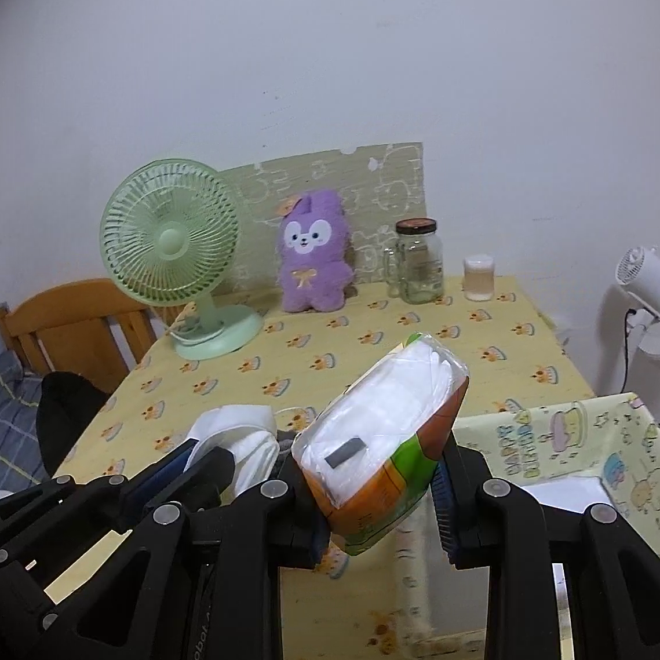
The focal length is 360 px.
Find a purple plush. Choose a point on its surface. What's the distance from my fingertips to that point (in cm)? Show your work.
Where the fingertips would meet: pixel (386, 429), depth ≈ 12.9 cm
Purple plush: pixel (316, 273), depth ≈ 61.1 cm
Ahead = object depth - fingertip depth = 61.1 - 12.9 = 48.2 cm
Right of the fingertips ≈ -11.7 cm
Down from the fingertips ≈ -13.7 cm
Straight-line distance = √(ahead² + right² + down²) = √(48.2² + (-11.7)² + (-13.7)²) = 51.5 cm
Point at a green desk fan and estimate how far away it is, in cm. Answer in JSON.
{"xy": [168, 228], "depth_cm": 39.9}
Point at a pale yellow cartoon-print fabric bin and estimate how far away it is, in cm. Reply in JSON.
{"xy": [612, 440], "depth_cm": 24.4}
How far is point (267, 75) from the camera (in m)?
0.524
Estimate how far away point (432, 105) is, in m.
0.566
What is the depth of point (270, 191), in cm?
64.4
